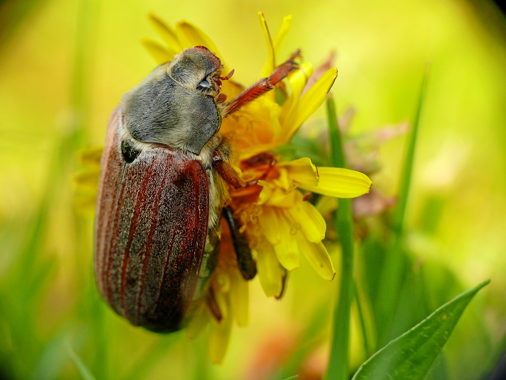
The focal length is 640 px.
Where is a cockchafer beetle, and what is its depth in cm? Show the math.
Position in the image: (167, 190)
Opposite edges: (141, 324), (198, 46)
Span in pixels = √((198 - 141)² + (324 - 46)²) = 284 px
Physical span ≈ 2.4 cm
Depth = focal length · physical span / span in pixels = 640 · 2.4 / 284 = 5.4 cm
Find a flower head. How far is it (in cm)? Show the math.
Position in the image: (264, 185)
Opposite edges: (221, 357), (262, 15)
Span in pixels = √((262 - 221)² + (357 - 15)²) = 344 px
Physical span ≈ 2.9 cm
Depth = focal length · physical span / span in pixels = 640 · 2.9 / 344 = 5.4 cm
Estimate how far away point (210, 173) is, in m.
0.054
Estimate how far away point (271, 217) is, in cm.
5.3
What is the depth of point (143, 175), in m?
0.054
